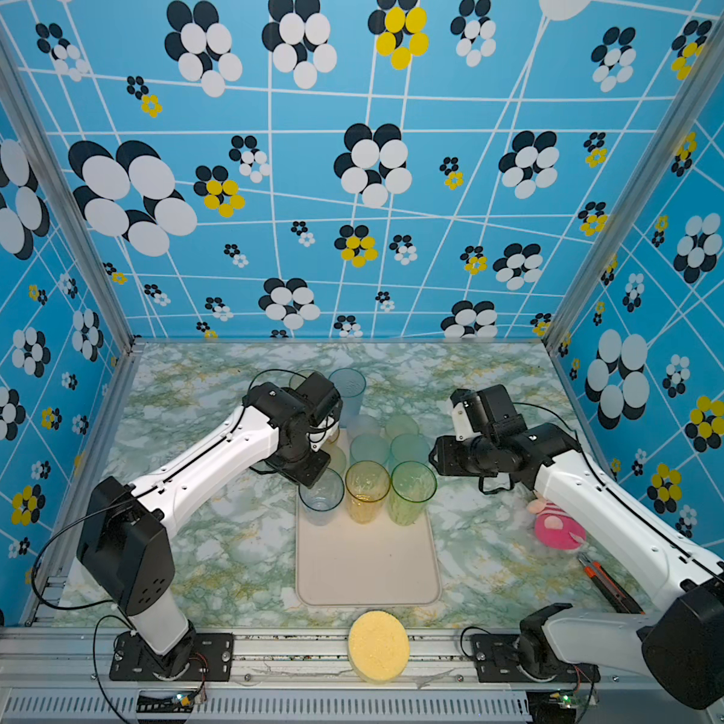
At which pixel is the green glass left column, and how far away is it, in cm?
(410, 479), 83.0 cm
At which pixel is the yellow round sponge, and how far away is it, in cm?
(379, 650), 73.5 cm
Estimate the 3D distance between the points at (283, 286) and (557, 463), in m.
0.790
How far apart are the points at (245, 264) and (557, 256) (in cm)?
75.1
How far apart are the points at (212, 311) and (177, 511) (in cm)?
81.7
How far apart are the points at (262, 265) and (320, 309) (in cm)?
20.6
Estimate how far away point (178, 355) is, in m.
1.208
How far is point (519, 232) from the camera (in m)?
1.012
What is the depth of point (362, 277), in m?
1.123
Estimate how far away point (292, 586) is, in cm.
82.2
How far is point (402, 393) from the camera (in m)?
1.122
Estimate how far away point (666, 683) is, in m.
0.442
